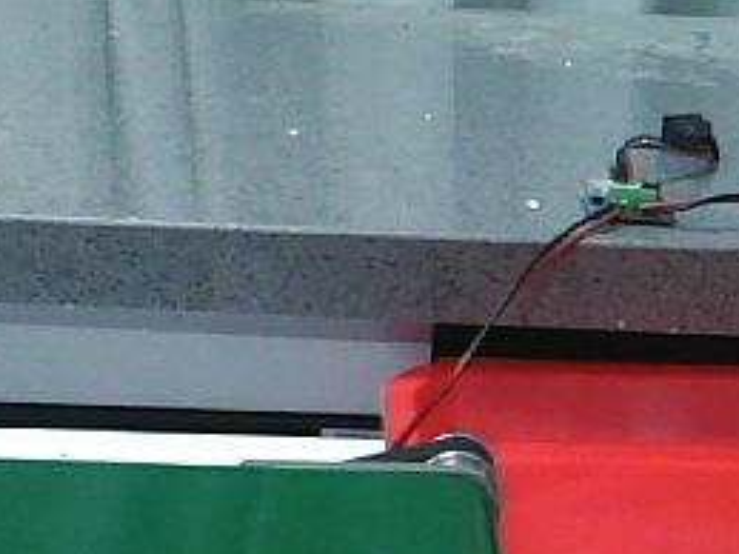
Tell me the distance from the viewpoint to the spot at x=674, y=135.
69.7 cm
what depth is the spot at x=249, y=372 at
60.5 cm
What's the depth to the spot at x=606, y=255?
56.5 cm
I'd like to know the distance between the spot at x=89, y=255 and the spot at x=418, y=472.
20.4 cm
